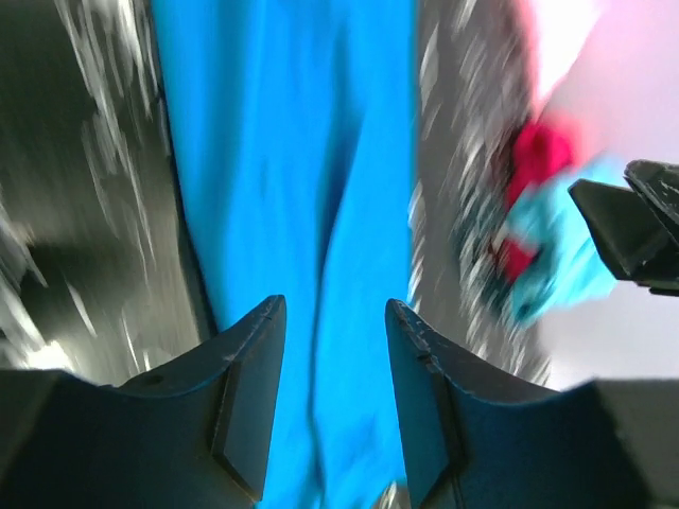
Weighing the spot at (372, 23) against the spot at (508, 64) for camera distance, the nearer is the spot at (372, 23).
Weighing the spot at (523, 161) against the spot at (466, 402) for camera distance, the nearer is the spot at (466, 402).
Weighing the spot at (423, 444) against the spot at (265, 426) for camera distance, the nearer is the spot at (423, 444).
